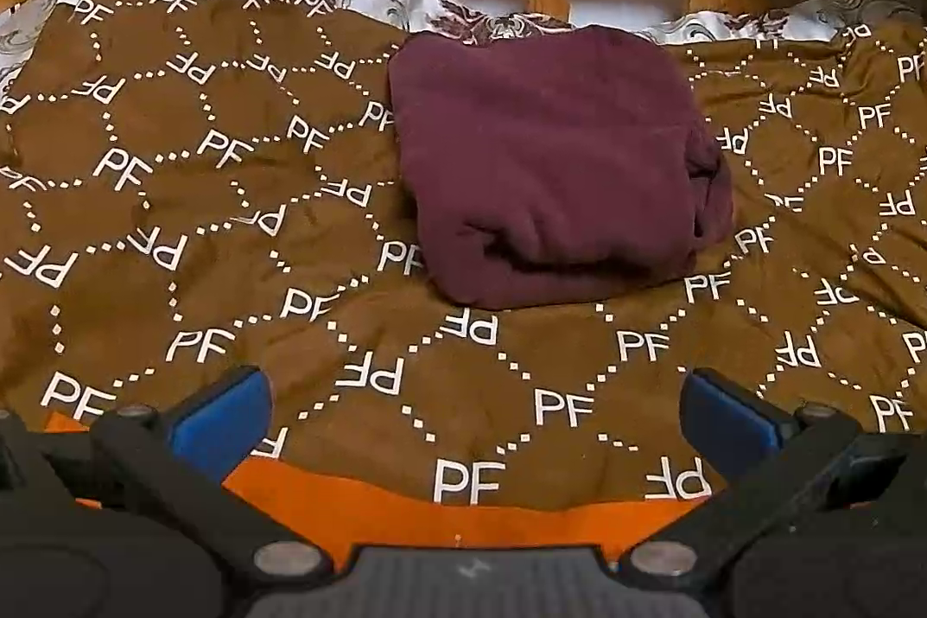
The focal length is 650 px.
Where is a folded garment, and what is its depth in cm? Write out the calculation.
Location: (549, 160)
Opposite edges: (399, 170), (717, 142)
Size in pixels = √((717 − 399)² + (170 − 142)²) = 319 px
Physical size ≈ 20.2 cm
Distance = focal length × physical size / size in pixels = 650 × 20.2 / 319 = 41.2 cm
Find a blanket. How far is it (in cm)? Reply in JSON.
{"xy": [194, 169], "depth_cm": 37.8}
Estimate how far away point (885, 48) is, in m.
0.504
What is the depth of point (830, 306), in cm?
37.4
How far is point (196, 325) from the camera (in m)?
0.314
